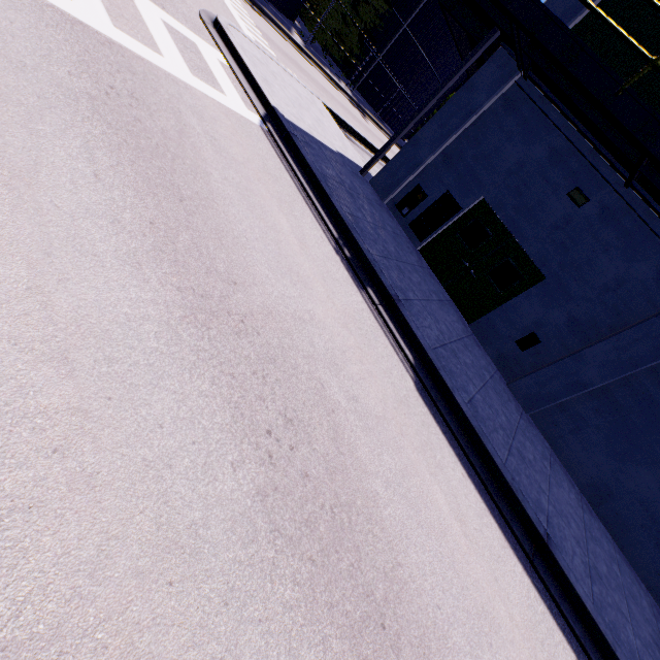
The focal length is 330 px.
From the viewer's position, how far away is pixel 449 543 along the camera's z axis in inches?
165

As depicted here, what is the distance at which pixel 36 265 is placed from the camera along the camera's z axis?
2516 mm

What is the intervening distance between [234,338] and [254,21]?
1760 centimetres

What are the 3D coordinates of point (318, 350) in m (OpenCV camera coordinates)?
(-0.16, 0.27, 4.48)

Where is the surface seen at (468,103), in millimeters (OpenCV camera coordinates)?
(4032, -6581, 9594)

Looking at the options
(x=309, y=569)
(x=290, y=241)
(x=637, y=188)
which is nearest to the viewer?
(x=309, y=569)

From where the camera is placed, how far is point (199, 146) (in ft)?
17.1

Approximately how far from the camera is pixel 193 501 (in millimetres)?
2389

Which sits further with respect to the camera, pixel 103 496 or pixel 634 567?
pixel 634 567

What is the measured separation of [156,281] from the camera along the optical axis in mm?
3219

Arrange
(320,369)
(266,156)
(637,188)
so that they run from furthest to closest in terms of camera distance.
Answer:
1. (637,188)
2. (266,156)
3. (320,369)

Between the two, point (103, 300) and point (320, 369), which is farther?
point (320, 369)

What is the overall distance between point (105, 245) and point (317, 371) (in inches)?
102

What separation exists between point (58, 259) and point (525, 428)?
386 inches

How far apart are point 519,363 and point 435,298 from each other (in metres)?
3.10

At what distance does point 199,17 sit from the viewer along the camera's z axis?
29.6ft

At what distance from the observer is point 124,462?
2223 mm

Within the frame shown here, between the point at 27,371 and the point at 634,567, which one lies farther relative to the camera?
the point at 634,567

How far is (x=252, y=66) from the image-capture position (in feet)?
29.3

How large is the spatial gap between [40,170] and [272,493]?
3564mm

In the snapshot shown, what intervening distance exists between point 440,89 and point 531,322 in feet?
23.7

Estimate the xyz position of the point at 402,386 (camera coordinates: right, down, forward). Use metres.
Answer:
(1.24, 0.96, 5.62)

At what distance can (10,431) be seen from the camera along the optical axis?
1916 mm
